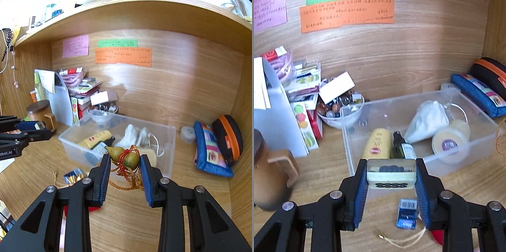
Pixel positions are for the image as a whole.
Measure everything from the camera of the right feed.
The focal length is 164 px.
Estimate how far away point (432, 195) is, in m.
0.078
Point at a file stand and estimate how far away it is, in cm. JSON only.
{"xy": [282, 114], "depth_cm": 23.5}
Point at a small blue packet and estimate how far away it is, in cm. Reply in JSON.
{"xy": [407, 213], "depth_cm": 20.7}
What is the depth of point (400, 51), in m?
0.380
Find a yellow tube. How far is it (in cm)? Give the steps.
Pixel: (378, 143)
Opposite edges: (366, 142), (391, 145)
Apparent span = sqrt((391 - 366)**2 + (145 - 142)**2) = 25 px
Real span ~ 4.6 cm
Depth = focal length * real span / apparent span = 164 * 4.6 / 25 = 30.2 cm
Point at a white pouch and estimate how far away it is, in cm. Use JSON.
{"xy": [428, 118], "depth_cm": 27.4}
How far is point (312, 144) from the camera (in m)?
0.302
